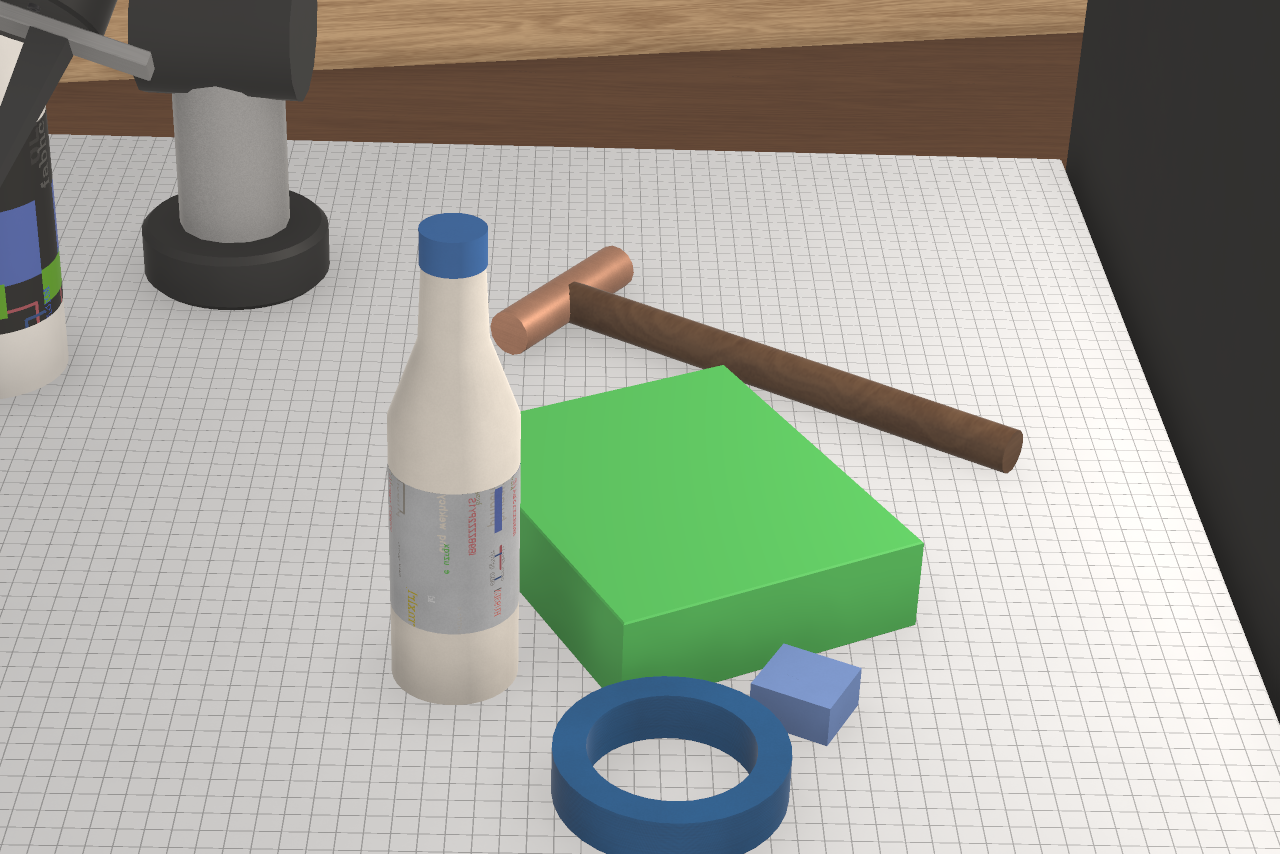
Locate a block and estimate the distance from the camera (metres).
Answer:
[808,692], 1.154 metres

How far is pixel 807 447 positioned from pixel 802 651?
144mm

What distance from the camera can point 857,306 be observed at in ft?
5.041

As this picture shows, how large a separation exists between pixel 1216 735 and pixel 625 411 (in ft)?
1.135

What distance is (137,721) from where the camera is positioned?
1.153 m

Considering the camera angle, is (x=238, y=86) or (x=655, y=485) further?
(x=238, y=86)

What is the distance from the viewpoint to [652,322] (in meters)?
1.461

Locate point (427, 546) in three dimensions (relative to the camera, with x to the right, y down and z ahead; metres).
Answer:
(-0.095, 0.054, 1.130)

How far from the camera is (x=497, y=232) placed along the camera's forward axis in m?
1.609

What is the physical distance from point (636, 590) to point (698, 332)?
1.010 ft

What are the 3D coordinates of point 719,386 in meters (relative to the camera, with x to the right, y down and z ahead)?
(0.042, -0.022, 1.343)

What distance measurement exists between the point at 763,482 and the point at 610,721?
17.8cm

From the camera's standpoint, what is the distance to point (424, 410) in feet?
3.617

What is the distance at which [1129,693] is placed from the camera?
119.8 centimetres

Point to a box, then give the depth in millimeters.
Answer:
[700,534], 1215 millimeters

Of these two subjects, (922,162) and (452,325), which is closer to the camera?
(452,325)

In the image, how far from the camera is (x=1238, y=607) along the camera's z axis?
128.2cm

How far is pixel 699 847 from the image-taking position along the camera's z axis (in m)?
1.073

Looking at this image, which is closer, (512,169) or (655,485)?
(655,485)
